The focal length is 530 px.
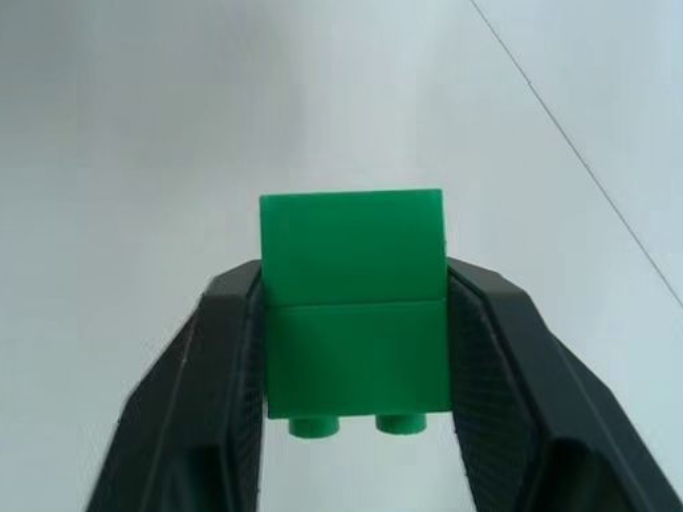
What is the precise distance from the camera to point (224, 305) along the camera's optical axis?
74 mm

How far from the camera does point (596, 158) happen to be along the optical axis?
0.882 feet

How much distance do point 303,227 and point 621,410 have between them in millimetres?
51

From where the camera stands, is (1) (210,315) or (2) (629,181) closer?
(1) (210,315)

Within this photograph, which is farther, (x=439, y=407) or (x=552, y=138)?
(x=552, y=138)

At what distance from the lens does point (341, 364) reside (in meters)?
0.086

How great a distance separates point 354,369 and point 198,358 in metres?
0.030

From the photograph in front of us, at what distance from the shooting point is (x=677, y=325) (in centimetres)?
28.5

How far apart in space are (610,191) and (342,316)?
9.24 inches

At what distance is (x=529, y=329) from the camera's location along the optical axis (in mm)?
69

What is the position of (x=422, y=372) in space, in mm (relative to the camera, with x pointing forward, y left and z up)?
(87, -13, -19)

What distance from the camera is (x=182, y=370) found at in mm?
64

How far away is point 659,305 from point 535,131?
11.6 centimetres

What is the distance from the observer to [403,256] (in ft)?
0.284

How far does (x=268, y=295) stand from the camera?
0.086 meters

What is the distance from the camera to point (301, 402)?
0.086 metres

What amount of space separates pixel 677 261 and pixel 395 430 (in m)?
0.258

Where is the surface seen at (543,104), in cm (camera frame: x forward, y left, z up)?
(26.2, -10.1, 7.7)

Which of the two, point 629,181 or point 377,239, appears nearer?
point 377,239

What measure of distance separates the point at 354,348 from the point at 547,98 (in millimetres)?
225

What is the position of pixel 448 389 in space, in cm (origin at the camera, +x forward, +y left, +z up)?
(8.7, -1.7, -2.2)
